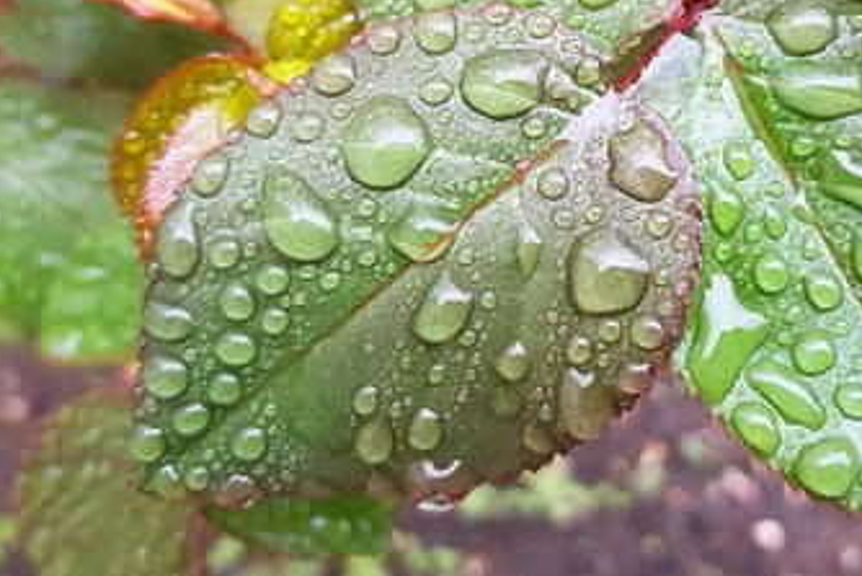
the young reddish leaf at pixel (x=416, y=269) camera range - 4 in.
